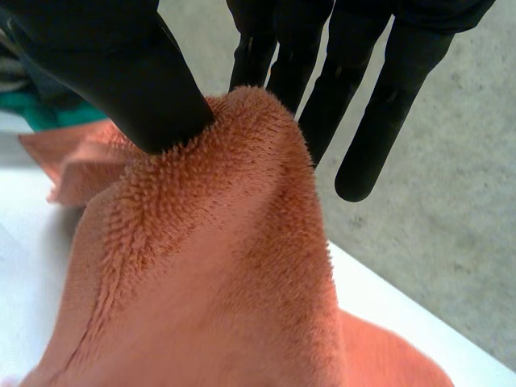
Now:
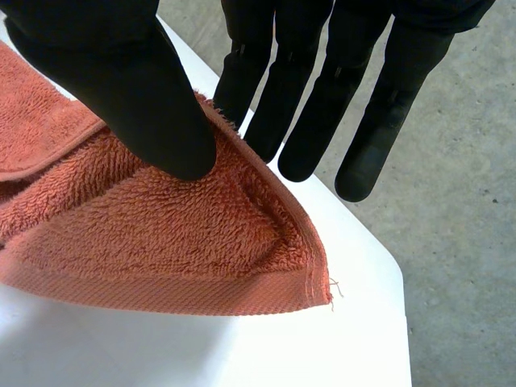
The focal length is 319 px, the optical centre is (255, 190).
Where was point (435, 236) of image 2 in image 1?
out of view
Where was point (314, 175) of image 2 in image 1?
[413, 300]
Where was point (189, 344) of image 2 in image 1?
out of view
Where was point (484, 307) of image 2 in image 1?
out of view
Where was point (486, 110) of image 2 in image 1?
out of view
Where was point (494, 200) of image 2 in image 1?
out of view
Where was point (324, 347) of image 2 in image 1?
out of view
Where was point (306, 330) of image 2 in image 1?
out of view
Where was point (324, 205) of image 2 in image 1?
[441, 337]
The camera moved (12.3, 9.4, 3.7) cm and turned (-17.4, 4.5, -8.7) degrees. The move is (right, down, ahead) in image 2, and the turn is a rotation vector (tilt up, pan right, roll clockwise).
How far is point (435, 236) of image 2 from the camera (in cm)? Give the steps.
Match in image 1: out of view, so can't triangulate
Estimated depth ≈ 63.1 cm
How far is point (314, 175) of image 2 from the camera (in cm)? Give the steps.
Match in image 1: (413, 300)
Lens distortion: small
With the camera's turn undone = (413, 300) rotated by (17.4, -4.5, 8.7) degrees = (365, 216)
Parallax in x = 365 − 314 = 51 px
Pixels from centre = 365 − 255 = 110 px
Depth = (focal length × move right − pixels from centre × move ahead) / parallax = (319 × 12.3 − 110 × 3.7) / 51 = (3923.7 − 407) / 51 = 3516.7 / 51 = 69.0 cm
